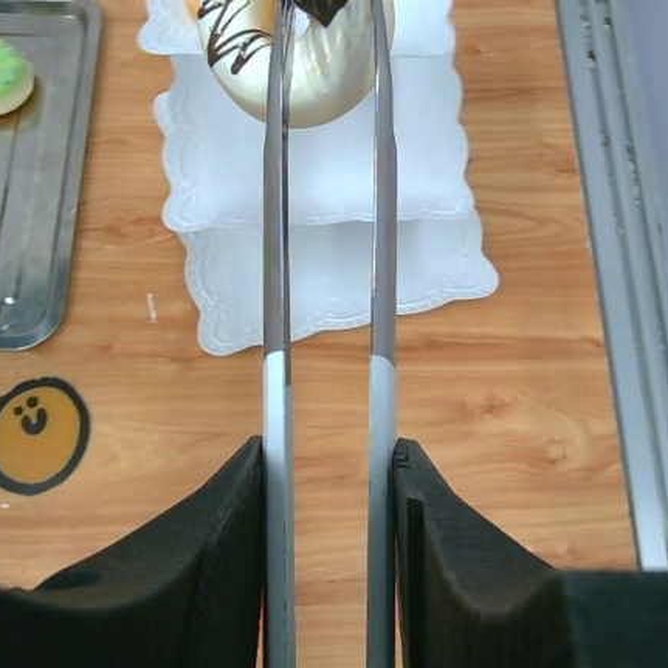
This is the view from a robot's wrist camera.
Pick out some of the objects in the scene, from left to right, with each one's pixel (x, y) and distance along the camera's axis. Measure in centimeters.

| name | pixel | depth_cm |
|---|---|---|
| white scalloped tray | [213, 149] | 43.6 |
| white scalloped tray | [440, 262] | 56.2 |

